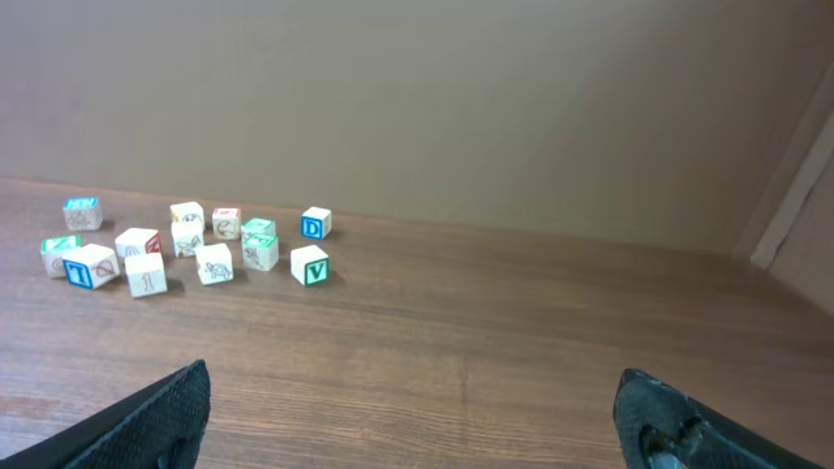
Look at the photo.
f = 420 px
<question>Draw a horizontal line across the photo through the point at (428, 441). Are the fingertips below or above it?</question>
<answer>above</answer>
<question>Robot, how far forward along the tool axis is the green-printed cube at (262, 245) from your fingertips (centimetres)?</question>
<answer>roughly 33.3 centimetres</answer>
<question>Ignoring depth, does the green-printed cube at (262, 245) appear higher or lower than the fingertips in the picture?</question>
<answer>higher</answer>
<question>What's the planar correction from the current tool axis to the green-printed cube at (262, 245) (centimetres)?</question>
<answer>left by 16.4 centimetres, down by 12.9 centimetres</answer>
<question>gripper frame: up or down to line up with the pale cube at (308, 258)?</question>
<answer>down</answer>
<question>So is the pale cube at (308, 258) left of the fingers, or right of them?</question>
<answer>left</answer>
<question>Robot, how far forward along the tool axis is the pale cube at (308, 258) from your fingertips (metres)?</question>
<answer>roughly 0.320 metres</answer>
